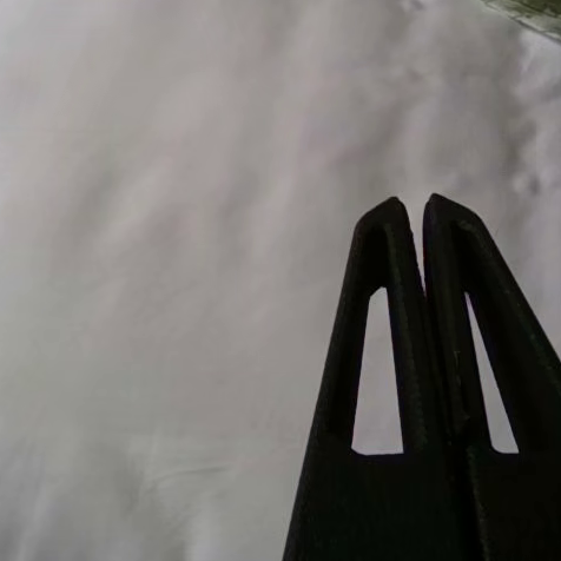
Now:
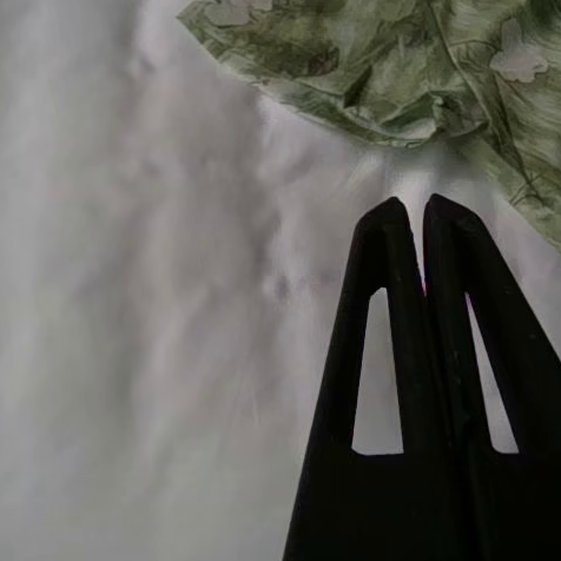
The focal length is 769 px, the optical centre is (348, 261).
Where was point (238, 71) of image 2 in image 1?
[503, 8]
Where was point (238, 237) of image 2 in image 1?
[491, 135]
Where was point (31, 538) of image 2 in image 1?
[263, 357]
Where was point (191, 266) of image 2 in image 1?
[443, 154]
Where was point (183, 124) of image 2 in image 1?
[446, 44]
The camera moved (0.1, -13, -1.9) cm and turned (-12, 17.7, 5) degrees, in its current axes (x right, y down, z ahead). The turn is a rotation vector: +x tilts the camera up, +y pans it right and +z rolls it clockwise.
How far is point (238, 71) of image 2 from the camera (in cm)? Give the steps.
In image 1: (503, 8)
Lens distortion: small
Corrected for the turn = (503, 8) rotated by (12, -17.7, -5) degrees = (234, -187)
Disparity in y = -187 - 71 = -258 px
Pixels from centre = -187 - 261 = -448 px
Depth = (focal length * move down - pixels from centre * move ahead) / disparity = (769 * (-13) - (-448) * (-1.9)) / (-258) = (-9997 - 851.2) / (-258) = -10848.2 / (-258) = 42.0 cm
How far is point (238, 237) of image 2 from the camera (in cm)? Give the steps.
In image 1: (491, 135)
Lens distortion: small
Corrected for the turn = (491, 135) rotated by (12, -17.7, -5) degrees = (233, -41)
Disparity in y = -41 - 237 = -278 px
Pixels from centre = -41 - 261 = -302 px
Depth = (focal length * move down - pixels from centre * move ahead) / disparity = (769 * (-13) - (-302) * (-1.9)) / (-278) = (-9997 - 573.8) / (-278) = -10570.8 / (-278) = 38.0 cm
